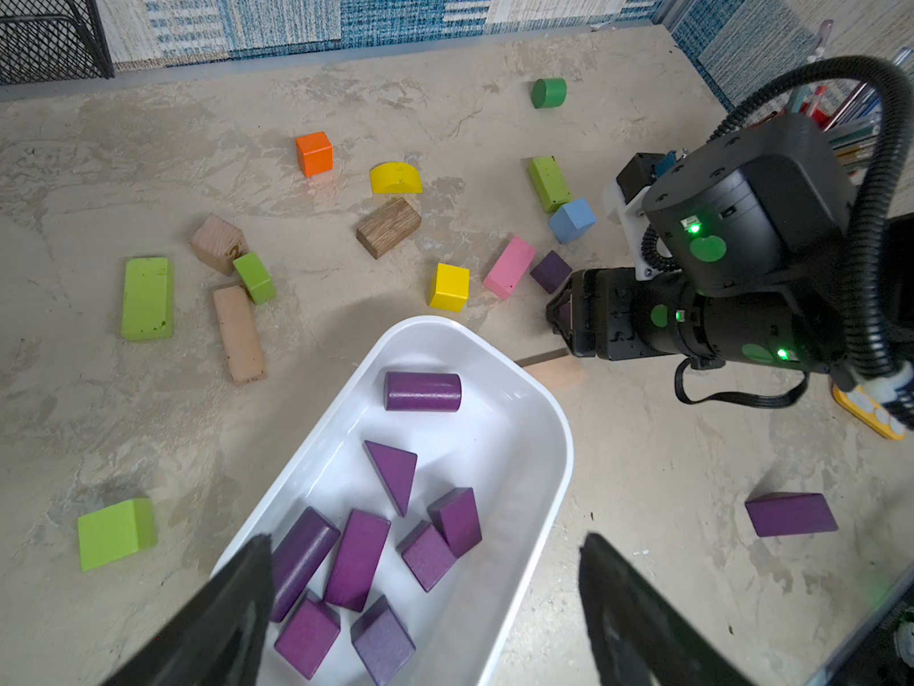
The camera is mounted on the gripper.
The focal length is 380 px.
In the camera image, the cylinder located at 419,391 is absent from which side of the block located at 117,532: right or left?
Left
For a vector drawn from the cylinder located at 419,391 to the block located at 117,532 in image coordinates, does its horizontal component point right or left?
Left
